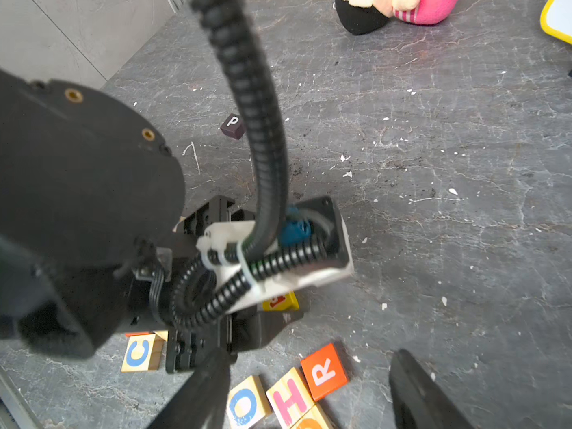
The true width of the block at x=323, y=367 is 3.0 cm.
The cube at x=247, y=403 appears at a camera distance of 22.1 cm.
